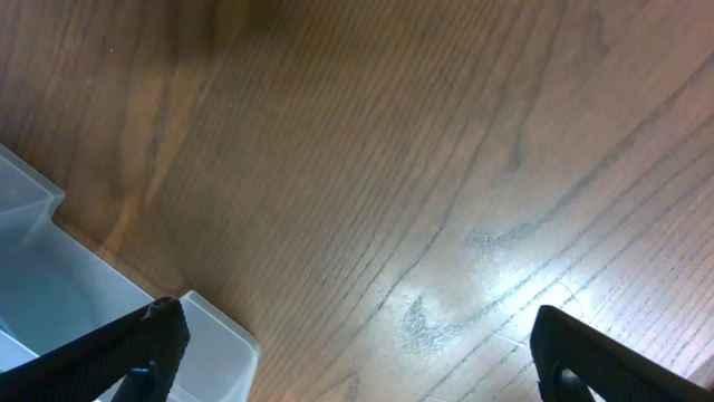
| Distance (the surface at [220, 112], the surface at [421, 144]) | 12.1 centimeters |
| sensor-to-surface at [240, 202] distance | 22.9 centimeters |
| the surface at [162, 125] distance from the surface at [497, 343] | 25.7 centimeters |
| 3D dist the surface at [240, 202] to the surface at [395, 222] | 9.8 centimeters |
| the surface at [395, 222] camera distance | 22.6 centimeters |
